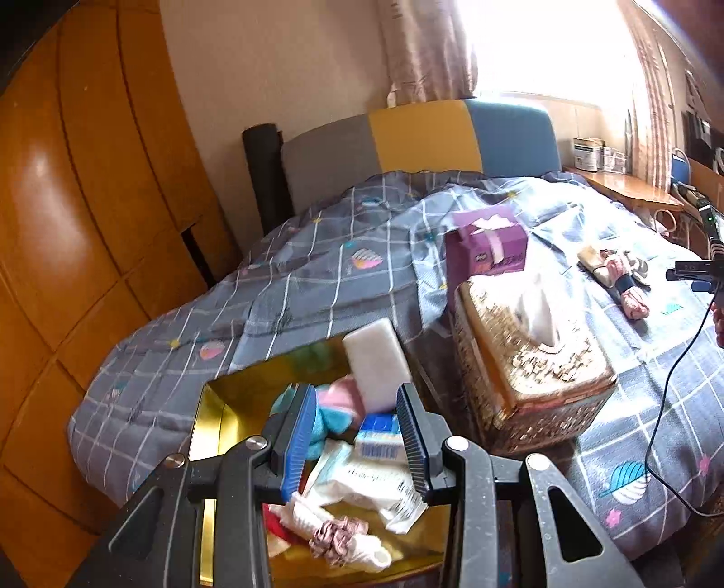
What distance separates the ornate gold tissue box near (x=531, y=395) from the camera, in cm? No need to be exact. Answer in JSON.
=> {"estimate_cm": 16}
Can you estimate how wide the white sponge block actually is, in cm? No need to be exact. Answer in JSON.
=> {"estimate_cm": 6}
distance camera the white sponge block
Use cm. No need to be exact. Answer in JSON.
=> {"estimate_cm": 30}
